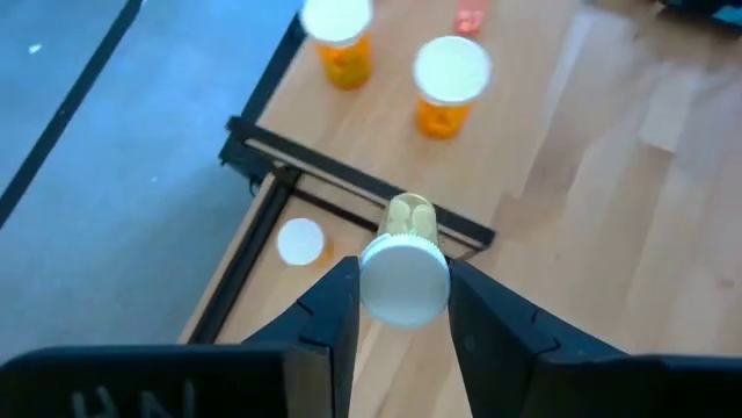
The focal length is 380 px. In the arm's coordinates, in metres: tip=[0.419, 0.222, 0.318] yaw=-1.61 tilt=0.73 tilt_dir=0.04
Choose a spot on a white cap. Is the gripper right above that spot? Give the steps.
White cap: at (406, 278)
Going straight down, the gripper lands at: (408, 278)
Offset right in the image ≈ 0.000 m
Offset up in the image ≈ -0.002 m
Image right, in the arm's axes = (cos(yaw), sin(yaw)) = (cos(-1.61), sin(-1.61)) = (-0.039, -0.999)
Image up, in the arm's axes = (-sin(yaw), cos(yaw)) = (0.999, -0.039)
Move = offset right * image right + offset up * image up = 0.000 * (-0.039, -0.999) + (-0.002) * (0.999, -0.039) = (-0.002, 0.000) m
Goal = tip + move = (0.419, 0.222) + (-0.002, 0.000) = (0.417, 0.222) m
Length of the move = sqrt((-0.002)^2 + 0.000^2) = 0.002 m
Lined up (within 0.02 m)? 0.002 < 0.02, so yes
